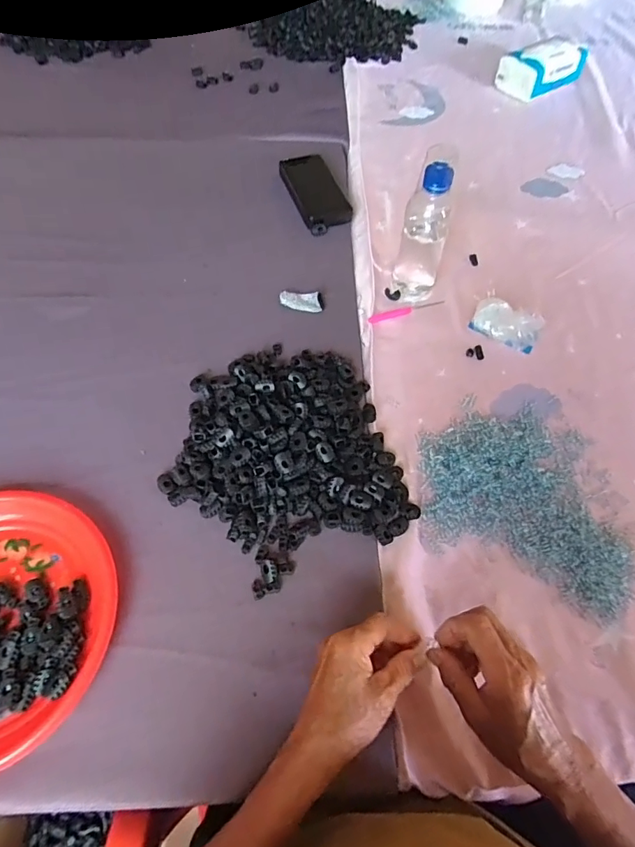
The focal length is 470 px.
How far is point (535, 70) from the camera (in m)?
0.921
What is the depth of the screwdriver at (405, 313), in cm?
63.4
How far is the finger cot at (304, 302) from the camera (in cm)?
62.2
